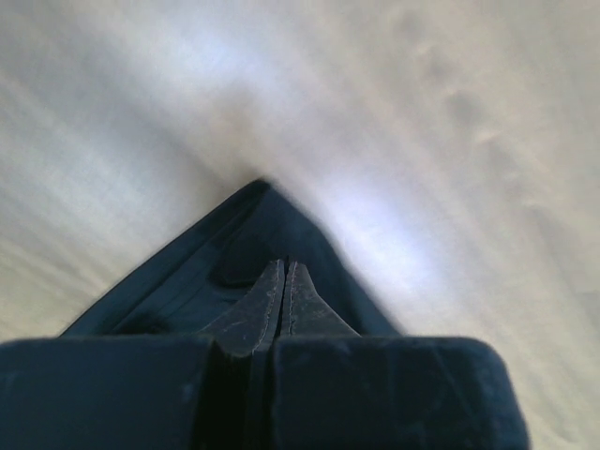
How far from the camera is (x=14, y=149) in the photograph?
0.566 ft

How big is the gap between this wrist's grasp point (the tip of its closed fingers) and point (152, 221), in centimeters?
9.0

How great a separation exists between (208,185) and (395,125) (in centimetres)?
11.0

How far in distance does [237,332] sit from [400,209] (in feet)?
0.546

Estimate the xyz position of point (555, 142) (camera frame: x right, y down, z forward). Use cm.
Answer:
(16.4, -5.7, 23.5)

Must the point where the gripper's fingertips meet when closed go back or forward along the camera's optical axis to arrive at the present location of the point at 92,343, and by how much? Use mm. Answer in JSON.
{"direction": "back", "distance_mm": 116}

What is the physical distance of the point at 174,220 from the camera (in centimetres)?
19.8

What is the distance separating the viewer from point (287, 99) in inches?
7.59

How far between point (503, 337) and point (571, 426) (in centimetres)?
13.3

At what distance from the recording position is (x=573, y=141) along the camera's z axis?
0.779 feet

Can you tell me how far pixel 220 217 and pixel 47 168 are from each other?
0.087 metres

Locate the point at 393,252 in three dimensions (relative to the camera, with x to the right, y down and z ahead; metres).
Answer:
(0.057, 0.014, 0.232)

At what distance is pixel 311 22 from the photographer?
185 mm

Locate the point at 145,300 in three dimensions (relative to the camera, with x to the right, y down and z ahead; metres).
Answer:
(-0.088, 0.040, 0.206)

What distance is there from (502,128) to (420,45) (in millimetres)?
74

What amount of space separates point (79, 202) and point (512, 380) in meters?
0.326

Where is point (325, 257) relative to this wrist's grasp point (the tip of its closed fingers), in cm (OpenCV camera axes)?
(2.0, 0.0, 7.3)

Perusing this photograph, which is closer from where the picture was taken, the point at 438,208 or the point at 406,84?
the point at 406,84

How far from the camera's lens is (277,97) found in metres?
0.191

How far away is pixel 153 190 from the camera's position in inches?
7.53

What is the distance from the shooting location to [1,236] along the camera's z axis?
18.2 centimetres

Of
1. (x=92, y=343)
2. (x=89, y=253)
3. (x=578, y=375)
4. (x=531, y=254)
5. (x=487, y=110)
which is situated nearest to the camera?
(x=92, y=343)

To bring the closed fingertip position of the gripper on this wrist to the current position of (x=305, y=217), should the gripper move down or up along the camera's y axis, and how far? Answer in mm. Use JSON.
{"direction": "up", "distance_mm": 23}

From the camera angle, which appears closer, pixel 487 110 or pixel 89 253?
pixel 89 253

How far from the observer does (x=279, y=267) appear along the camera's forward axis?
137 millimetres

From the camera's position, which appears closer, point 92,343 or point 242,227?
point 92,343

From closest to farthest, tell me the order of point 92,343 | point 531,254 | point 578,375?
point 92,343
point 531,254
point 578,375
